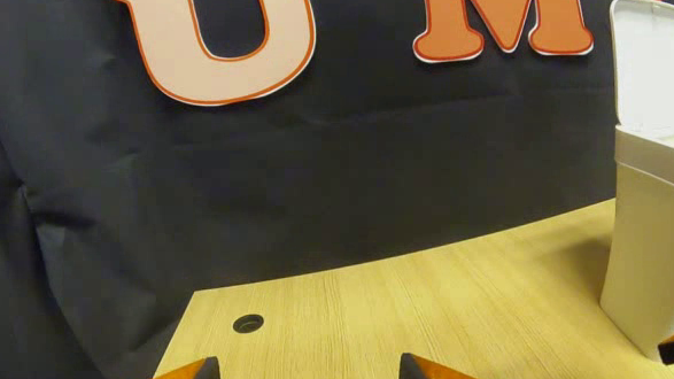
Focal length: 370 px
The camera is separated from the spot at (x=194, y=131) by 18.2 inches.
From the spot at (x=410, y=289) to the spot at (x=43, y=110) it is 24.0 inches.
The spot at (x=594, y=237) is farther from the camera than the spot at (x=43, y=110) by 5.1 inches.
